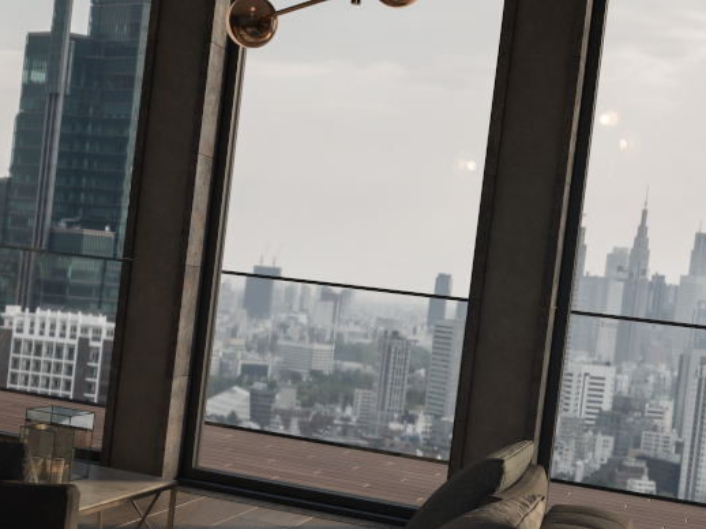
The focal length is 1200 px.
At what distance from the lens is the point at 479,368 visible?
5.96 meters

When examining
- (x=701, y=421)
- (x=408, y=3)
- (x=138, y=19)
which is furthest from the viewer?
(x=138, y=19)

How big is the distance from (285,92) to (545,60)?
1.44 meters

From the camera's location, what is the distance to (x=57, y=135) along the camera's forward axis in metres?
6.97

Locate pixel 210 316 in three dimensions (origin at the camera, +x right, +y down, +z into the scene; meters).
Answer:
(-0.79, 0.29, 6.63)

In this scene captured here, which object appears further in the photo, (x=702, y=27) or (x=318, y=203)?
(x=318, y=203)

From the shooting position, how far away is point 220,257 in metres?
6.65

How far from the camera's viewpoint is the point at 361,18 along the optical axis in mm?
6491

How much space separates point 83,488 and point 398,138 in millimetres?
2764

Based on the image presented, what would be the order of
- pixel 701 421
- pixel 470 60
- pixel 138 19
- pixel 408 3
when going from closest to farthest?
1. pixel 408 3
2. pixel 701 421
3. pixel 470 60
4. pixel 138 19

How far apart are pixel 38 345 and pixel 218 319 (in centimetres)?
115

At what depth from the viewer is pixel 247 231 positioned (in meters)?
6.61

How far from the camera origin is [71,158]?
273 inches

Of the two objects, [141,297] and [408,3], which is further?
[141,297]

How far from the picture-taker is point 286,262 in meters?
6.54

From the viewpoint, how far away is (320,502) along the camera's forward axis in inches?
251

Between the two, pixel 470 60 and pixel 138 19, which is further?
pixel 138 19

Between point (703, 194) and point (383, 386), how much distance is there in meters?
1.84

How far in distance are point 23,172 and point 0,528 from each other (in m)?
4.75

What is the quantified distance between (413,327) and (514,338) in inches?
24.5

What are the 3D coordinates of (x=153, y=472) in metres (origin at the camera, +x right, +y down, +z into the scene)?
(-1.08, 1.12, 6.41)

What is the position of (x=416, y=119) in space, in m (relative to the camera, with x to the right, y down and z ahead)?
(0.33, -0.76, 6.39)

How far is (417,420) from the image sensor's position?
630 cm
